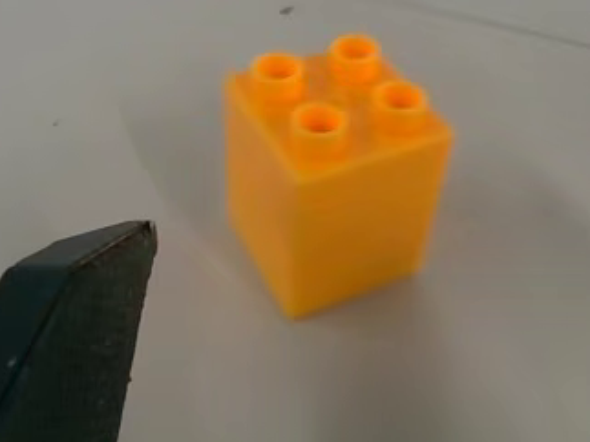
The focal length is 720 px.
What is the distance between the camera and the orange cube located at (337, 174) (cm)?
Roughly 12.5 cm.
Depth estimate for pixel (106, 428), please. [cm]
Roughly 8.2 cm.
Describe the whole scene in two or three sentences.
An orange toy building block with four hollow studs on top sits on a plain pale grey surface. A dark, angular piece, probably a gripper finger, pokes in at the lower left. The image is a bit blurry and there are a few small dark marks on the surface.
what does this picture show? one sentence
A single orange studded toy brick on a light grey surface, with a dark gripper-like part at the lower left edge.
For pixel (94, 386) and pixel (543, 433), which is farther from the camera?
Pixel (543, 433).
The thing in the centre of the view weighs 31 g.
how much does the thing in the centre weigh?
It weighs 31 g.
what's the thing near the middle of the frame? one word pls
Block
